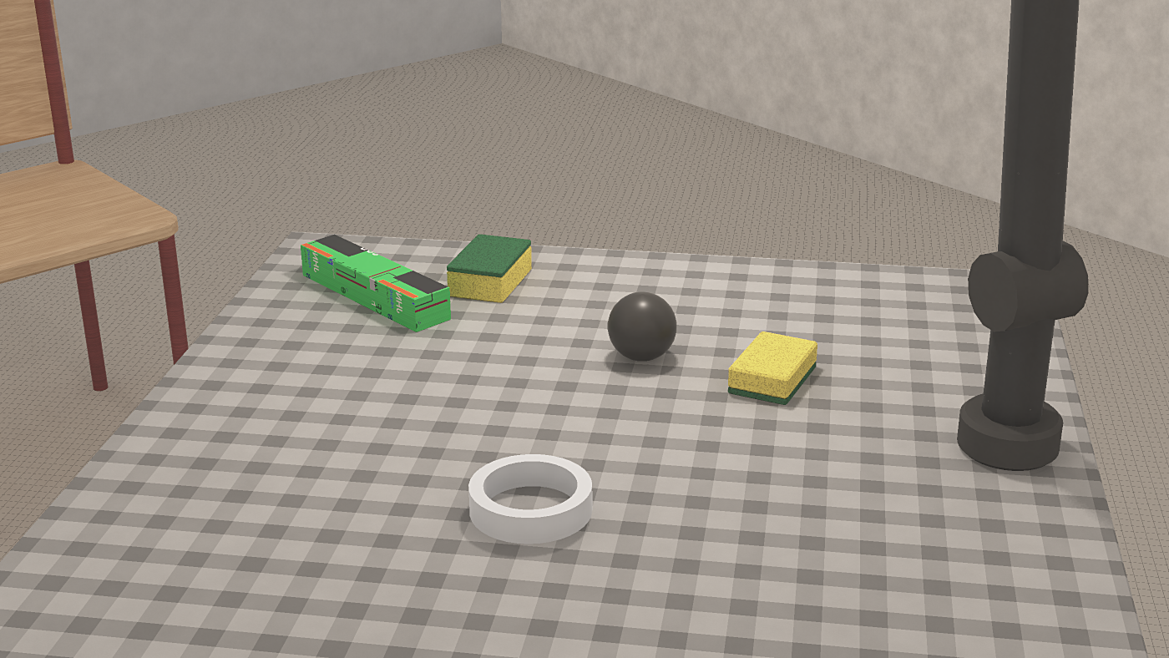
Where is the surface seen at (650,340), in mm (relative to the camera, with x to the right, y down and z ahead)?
(62, 11, 1490)

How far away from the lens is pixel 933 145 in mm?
4048

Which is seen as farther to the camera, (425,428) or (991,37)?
(991,37)

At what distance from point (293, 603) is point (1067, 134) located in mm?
697

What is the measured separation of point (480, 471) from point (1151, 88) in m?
2.69

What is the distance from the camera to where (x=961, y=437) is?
1.36 m

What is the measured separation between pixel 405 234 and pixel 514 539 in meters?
2.59

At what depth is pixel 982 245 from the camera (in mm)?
3692

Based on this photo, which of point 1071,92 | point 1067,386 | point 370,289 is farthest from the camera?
point 370,289

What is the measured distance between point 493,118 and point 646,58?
54.1 centimetres

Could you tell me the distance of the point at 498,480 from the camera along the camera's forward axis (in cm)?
130.0

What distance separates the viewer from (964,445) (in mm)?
1355

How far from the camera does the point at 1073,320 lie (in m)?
3.31

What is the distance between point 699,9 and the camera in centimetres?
456.7

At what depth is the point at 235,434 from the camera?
55.10 inches

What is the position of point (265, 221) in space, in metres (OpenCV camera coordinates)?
(-0.778, -0.261, 3.852)

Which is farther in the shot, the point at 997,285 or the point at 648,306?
the point at 648,306
